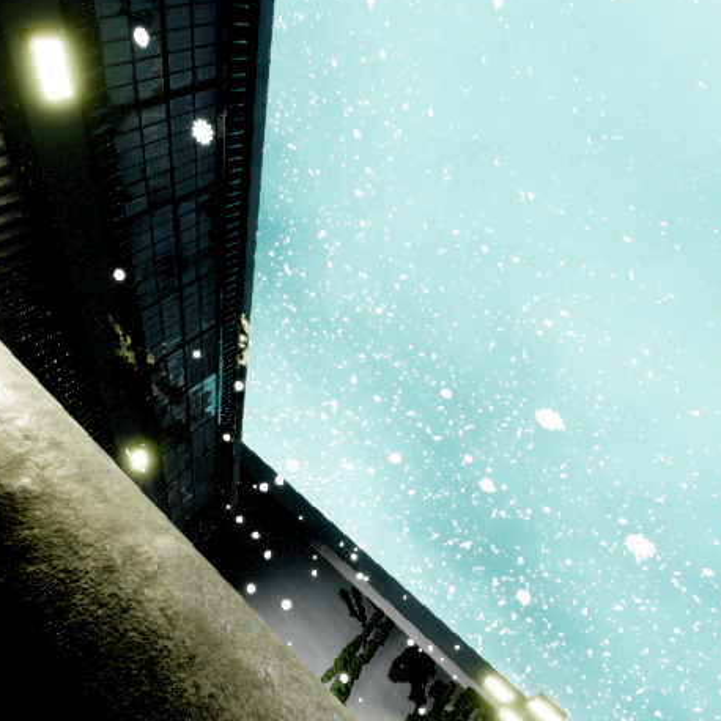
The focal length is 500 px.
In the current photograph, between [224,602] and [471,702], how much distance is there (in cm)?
1669

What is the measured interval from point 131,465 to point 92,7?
6.66 m

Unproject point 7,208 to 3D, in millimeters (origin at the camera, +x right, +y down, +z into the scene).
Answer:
(-3138, -1341, 4093)

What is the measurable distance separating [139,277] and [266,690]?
5.34 m

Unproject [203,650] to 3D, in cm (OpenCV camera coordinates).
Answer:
(-65, 117, 202)

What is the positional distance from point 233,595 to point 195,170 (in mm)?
5069

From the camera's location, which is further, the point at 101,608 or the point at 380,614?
the point at 380,614

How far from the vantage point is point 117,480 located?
8.30ft

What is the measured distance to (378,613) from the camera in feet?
56.2

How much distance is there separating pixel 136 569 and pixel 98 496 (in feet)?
1.41

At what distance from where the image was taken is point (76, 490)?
2.30 meters

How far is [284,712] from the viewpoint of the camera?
1996 mm

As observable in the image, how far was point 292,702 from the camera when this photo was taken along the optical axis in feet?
6.70

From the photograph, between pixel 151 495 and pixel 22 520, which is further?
pixel 151 495

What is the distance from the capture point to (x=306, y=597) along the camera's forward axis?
16990 millimetres

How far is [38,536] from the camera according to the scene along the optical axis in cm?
209

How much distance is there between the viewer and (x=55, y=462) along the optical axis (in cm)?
237

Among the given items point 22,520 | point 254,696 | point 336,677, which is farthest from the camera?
point 336,677

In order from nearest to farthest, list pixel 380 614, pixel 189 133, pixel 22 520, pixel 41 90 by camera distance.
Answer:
pixel 22 520 → pixel 41 90 → pixel 189 133 → pixel 380 614

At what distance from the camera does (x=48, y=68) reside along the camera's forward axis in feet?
11.7

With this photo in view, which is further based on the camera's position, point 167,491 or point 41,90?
point 167,491

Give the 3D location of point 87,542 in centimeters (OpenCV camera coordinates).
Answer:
(-122, 80, 214)

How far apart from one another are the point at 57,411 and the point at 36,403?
12cm
